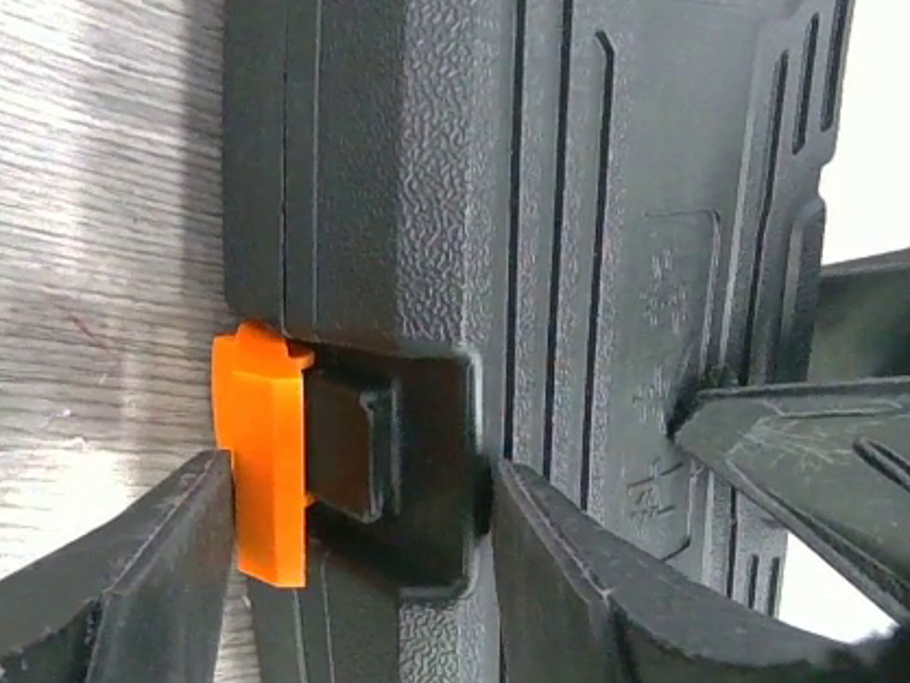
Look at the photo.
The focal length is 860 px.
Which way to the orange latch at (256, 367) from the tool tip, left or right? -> left
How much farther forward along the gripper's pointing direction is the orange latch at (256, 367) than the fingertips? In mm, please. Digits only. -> 12
